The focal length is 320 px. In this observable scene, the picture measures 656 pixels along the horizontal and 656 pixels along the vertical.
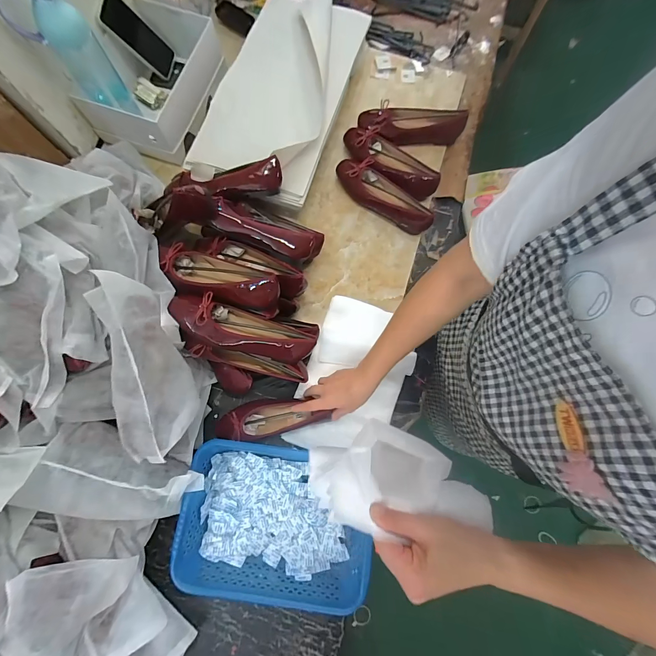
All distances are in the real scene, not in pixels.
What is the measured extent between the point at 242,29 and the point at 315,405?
3.346 feet

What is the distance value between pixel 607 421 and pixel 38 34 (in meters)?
0.929

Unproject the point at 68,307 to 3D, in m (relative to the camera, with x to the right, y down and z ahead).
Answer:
(-0.396, -0.031, 0.482)

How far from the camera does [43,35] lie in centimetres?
52.8

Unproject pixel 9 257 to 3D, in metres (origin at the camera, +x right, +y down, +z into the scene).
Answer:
(-0.427, -0.095, 0.423)

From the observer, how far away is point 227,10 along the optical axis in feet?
2.642

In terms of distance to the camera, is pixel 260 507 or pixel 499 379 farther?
pixel 260 507

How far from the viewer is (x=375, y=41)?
84.0cm

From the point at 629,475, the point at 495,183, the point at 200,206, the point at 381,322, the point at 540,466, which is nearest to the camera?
the point at 629,475

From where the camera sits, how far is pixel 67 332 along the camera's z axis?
46.9 cm

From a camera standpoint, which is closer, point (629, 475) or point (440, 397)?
point (629, 475)

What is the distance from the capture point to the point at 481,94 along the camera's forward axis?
2.807 ft

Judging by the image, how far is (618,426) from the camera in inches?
8.33

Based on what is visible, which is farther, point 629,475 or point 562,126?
point 562,126

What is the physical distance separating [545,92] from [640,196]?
7.410 ft

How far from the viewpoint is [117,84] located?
674mm

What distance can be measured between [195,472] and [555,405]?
54.2cm

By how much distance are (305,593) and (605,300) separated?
0.617 metres

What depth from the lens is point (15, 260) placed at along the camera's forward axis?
42.7 cm

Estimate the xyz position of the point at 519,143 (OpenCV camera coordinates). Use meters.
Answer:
(1.162, -1.119, 1.910)

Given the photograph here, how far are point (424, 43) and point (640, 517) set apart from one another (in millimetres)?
1104

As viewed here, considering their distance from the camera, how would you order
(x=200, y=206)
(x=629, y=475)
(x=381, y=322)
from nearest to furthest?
(x=629, y=475), (x=200, y=206), (x=381, y=322)

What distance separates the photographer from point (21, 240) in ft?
1.422
